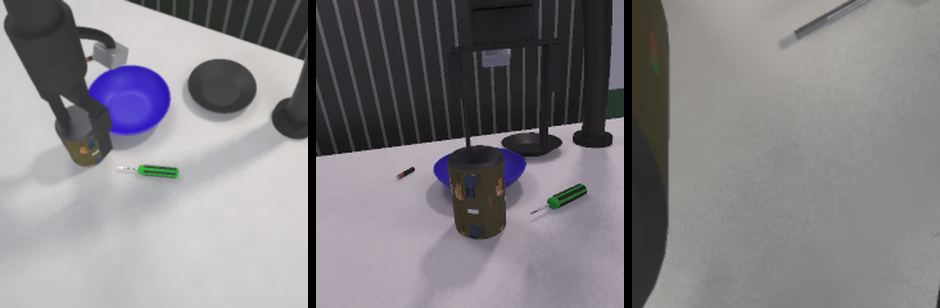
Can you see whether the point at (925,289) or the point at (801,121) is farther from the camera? point at (925,289)
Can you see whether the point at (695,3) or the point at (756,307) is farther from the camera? point at (756,307)
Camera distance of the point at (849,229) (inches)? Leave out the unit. 10.2
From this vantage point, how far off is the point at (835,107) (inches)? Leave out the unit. 9.4
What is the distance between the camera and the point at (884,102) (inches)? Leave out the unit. 9.4
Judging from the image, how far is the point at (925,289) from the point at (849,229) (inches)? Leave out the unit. 1.5
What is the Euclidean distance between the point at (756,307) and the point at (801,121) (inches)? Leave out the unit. 2.9
